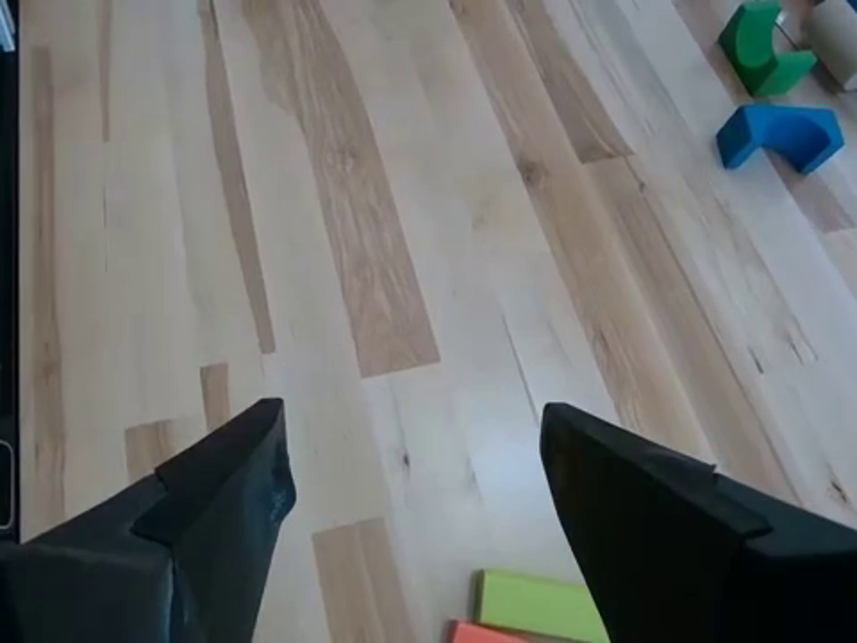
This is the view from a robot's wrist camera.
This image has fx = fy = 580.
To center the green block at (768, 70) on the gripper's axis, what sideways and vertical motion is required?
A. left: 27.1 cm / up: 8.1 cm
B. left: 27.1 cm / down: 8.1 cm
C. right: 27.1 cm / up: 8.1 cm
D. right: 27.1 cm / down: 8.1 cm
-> C
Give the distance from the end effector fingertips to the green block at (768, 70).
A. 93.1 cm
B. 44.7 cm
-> B
